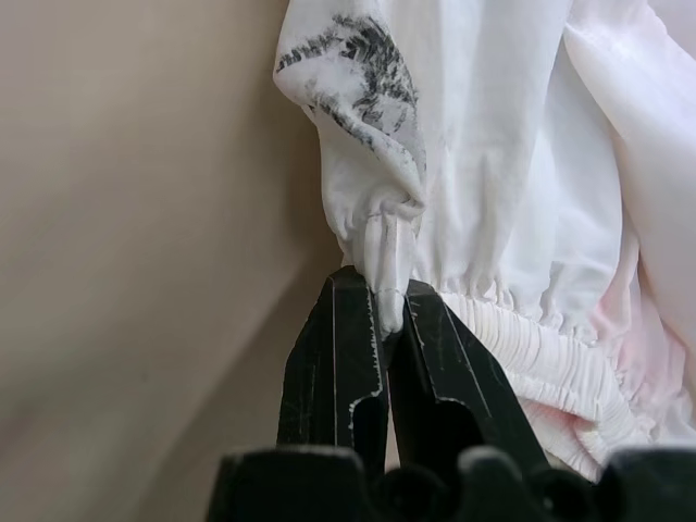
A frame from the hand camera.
Prompt: Determine the additional camera distance of the surface at [609, 143] over the surface at [290, 258]. No need to be exact. Reply in plain English.
Response: The front-to-back separation from the surface at [290, 258] back to the surface at [609, 143] is 24 millimeters.

Prompt: Give me the depth of the surface at [655, 20]. No need to be exact. Reply in plain English.
Response: Seen from the camera, the surface at [655, 20] lies at a depth of 131 millimeters.

Prompt: What's the as-the-crow-flies distance from the surface at [189, 157] to the surface at [436, 36]? No need to be exact. Reply in plain English.
Response: A string stretched from the surface at [189, 157] to the surface at [436, 36] would measure 59 millimeters.

Prompt: Find the depth of the surface at [497, 82]. No need to be exact. Reply in plain English.
Response: The surface at [497, 82] is at a depth of 102 millimeters.

Prompt: What distance separates the surface at [436, 36] from the camera? No need to be exact. Reply in plain English.
Response: The camera is separated from the surface at [436, 36] by 93 millimeters.

